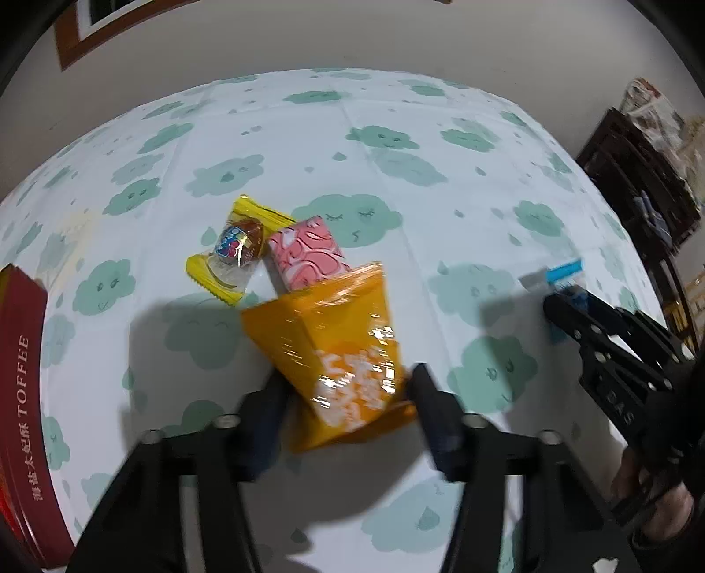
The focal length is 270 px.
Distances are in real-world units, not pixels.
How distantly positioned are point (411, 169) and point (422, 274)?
0.344 feet

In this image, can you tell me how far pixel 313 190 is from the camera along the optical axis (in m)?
0.181

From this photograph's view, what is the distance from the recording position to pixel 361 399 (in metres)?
0.098

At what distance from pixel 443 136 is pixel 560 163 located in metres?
0.222

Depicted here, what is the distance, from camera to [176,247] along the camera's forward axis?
0.150 meters

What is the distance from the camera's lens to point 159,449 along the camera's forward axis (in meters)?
0.056

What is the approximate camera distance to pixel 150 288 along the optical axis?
13.6cm

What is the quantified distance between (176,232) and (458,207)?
0.681ft

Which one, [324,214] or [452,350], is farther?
[324,214]

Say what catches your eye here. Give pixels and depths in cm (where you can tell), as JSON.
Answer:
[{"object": "yellow-edged candy packet", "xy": [236, 249], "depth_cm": 13.0}, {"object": "orange snack packet", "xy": [337, 353], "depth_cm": 9.8}, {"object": "dark red toffee box", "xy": [22, 397]}, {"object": "pink packet", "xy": [306, 256], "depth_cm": 12.7}]

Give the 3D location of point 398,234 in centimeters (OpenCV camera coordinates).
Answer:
(3.0, -4.2, 17.1)

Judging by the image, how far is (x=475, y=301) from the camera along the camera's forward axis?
0.155 m

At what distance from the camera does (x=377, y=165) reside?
7.93 inches

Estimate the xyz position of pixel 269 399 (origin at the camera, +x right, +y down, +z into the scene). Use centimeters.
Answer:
(-2.8, 3.4, 8.5)

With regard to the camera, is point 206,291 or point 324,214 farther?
point 324,214

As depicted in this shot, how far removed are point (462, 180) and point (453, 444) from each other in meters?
0.213

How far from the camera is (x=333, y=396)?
95mm
